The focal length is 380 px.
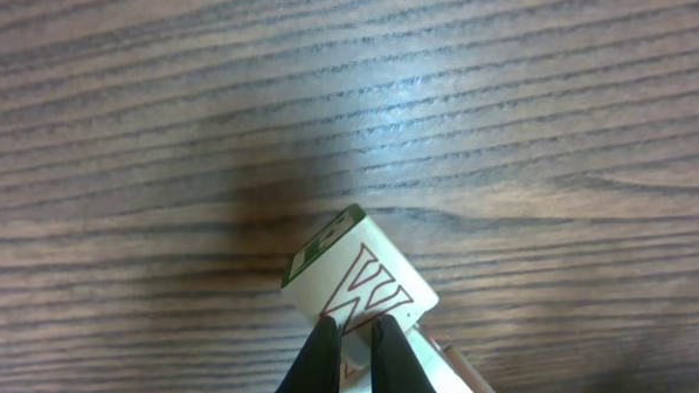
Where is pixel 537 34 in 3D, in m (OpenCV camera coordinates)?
(0.062, -0.054, 0.126)

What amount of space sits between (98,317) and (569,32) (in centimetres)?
18.0

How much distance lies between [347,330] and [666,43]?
0.145 metres

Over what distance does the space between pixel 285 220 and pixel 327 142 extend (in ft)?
0.093

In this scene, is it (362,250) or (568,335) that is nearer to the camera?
(362,250)

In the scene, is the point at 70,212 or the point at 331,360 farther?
the point at 70,212

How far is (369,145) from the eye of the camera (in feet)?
0.404

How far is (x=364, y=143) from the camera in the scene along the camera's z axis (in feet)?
0.403

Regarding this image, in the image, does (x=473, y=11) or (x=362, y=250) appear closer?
(x=362, y=250)

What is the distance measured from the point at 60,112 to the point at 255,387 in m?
0.105

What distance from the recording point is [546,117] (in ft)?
0.421

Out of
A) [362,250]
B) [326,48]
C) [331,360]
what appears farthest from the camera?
[326,48]

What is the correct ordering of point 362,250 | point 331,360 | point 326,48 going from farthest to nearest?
point 326,48 → point 362,250 → point 331,360

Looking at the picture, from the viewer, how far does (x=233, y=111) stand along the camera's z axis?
0.388 feet

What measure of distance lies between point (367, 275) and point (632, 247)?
0.105 metres

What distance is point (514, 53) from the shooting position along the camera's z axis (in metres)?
0.126

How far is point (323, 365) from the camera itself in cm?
6.9

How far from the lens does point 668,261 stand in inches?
5.40

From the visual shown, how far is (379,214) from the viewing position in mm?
125

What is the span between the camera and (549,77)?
12.7 cm

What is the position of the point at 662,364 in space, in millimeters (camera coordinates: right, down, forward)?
(118, 63, 140)

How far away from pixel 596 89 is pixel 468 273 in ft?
0.252

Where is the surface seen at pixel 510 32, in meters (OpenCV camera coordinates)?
(0.053, -0.054, 0.125)
